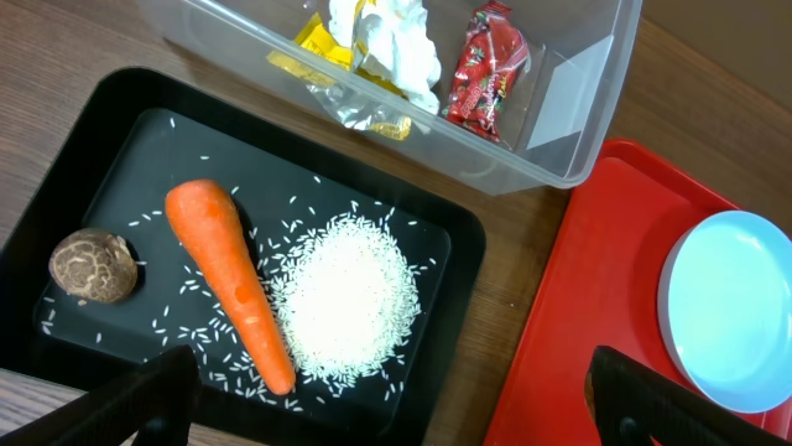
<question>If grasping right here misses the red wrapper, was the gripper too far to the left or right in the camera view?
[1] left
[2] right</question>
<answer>[1] left</answer>
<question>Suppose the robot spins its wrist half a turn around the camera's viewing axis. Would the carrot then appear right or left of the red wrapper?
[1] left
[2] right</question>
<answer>[2] right</answer>
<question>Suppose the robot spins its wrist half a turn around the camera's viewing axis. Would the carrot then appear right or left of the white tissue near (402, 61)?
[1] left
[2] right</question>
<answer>[2] right</answer>
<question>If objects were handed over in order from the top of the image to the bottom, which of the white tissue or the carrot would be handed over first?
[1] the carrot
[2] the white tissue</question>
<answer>[2] the white tissue</answer>
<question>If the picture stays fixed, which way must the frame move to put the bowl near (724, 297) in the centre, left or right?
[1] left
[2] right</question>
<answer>[2] right</answer>
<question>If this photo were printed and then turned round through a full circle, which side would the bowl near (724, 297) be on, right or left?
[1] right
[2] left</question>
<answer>[1] right</answer>
